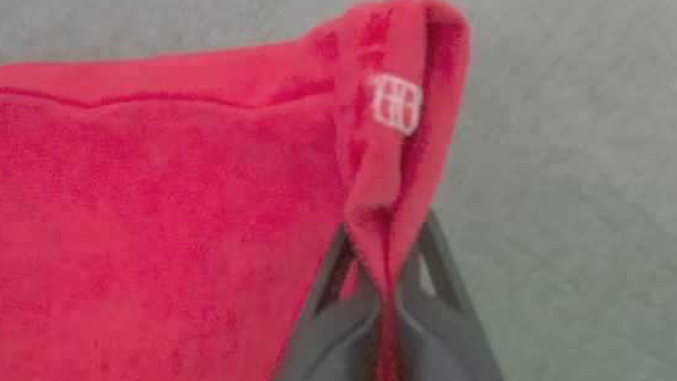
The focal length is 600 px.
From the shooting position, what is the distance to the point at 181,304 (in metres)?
0.159

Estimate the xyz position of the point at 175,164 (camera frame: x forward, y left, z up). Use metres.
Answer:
(0.163, 0.043, 0.007)

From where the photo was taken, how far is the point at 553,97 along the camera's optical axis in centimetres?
16.9

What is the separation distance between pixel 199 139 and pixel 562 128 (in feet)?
0.330

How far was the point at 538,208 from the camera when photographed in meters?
0.163

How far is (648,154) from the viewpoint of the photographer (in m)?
0.166

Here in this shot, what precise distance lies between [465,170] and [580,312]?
4.7 centimetres

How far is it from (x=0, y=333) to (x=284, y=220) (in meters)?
0.077

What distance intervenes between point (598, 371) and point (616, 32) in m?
0.097

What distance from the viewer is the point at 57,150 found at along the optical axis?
16.4 cm

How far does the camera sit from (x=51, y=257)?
0.162m

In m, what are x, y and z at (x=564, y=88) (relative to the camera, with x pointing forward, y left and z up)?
(0.169, -0.066, 0.029)

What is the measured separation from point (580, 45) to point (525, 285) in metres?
0.073

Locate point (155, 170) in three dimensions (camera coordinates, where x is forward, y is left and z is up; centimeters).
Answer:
(16.4, 4.9, 0.6)

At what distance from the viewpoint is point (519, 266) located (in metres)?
0.160

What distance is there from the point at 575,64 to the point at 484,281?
69mm

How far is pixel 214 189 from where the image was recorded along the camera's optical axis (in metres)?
0.160

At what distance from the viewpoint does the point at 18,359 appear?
0.517ft
